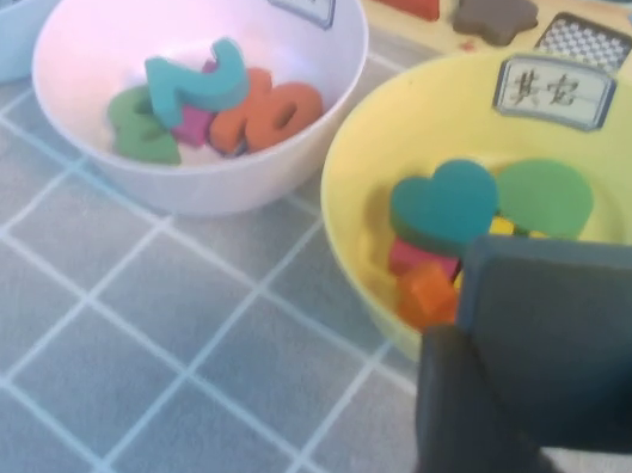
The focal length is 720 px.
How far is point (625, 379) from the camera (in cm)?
11.6
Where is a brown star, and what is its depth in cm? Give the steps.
Position in the image: (494, 12)
Edge pixels: (459, 0), (537, 21)
Apparent size = sqrt((537 - 459)^2 + (21 - 0)^2) = 81 px
Physical size ≈ 3.4 cm
Distance = focal length * physical size / apparent size = 720 * 3.4 / 81 = 30.2 cm
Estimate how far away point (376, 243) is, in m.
0.258
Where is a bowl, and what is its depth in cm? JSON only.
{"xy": [448, 110], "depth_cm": 26.1}
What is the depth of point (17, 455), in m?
0.230
